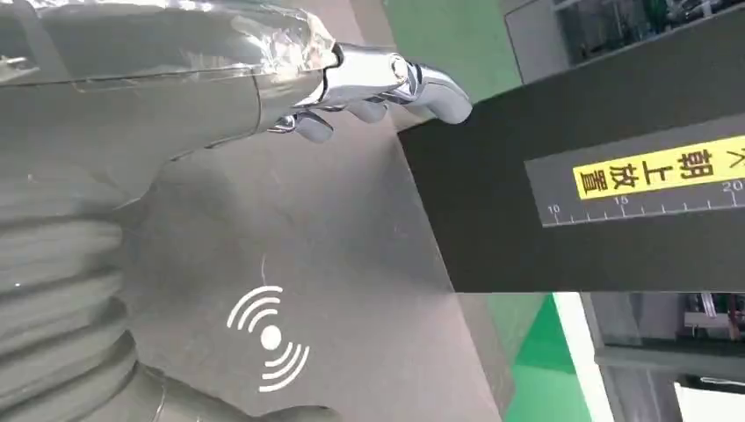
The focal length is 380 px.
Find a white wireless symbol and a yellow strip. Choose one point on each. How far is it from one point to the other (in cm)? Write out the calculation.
White wireless symbol: pixel (270, 333), depth: about 18.4 cm
Yellow strip: pixel (710, 162), depth: about 17.6 cm
Gap across the image: about 22.6 cm
Depth gap = 18.4 - 17.6 = 0.8 cm
Total distance = sqrt(gap across the image^2 + depth gap^2) = sqrt(22.6^2 + 0.8^2) = 22.6 cm
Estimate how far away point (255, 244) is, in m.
0.184
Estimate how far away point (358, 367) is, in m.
0.223
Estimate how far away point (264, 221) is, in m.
0.189
